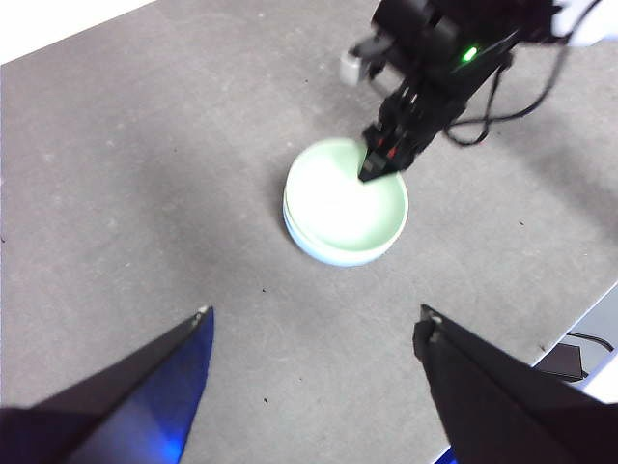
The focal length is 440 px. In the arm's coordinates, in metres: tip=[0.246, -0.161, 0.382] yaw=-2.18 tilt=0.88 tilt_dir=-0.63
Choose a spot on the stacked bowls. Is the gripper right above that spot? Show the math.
Stacked bowls: at (347, 200)
Where the gripper would land: (309, 436)
Error right in the picture ≈ 0.041 m
Error up in the picture ≈ 0.241 m
Picture right, in the arm's axes = (cos(yaw), sin(yaw)) = (cos(-2.18), sin(-2.18)) = (-0.572, -0.820)
Picture up, in the arm's axes = (-sin(yaw), cos(yaw)) = (0.820, -0.572)
Move = error right × picture right + error up × picture up = 0.041 × (-0.572, -0.820) + 0.241 × (0.820, -0.572) = (0.174, -0.171) m
Goal = tip + move = (0.246, -0.161) + (0.174, -0.171) = (0.420, -0.332) m
Distance to move = √(0.174² + (-0.171)²) = 0.244 m
Lined up (within 0.02 m)? 0.244 ≥ 0.02, so no
